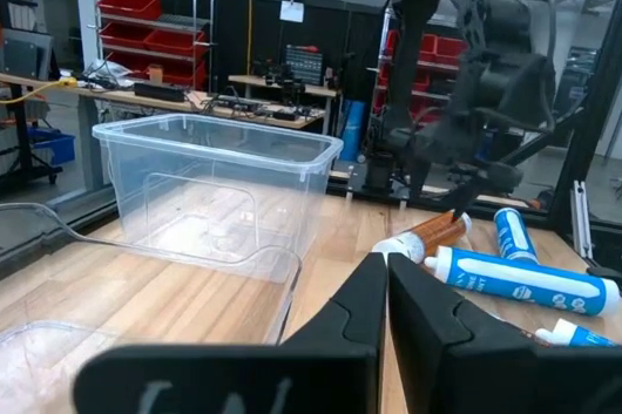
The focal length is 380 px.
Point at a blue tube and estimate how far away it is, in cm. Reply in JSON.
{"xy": [515, 243], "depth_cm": 55.6}
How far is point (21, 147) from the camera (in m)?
2.528
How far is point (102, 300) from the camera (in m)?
0.369
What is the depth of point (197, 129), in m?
0.576
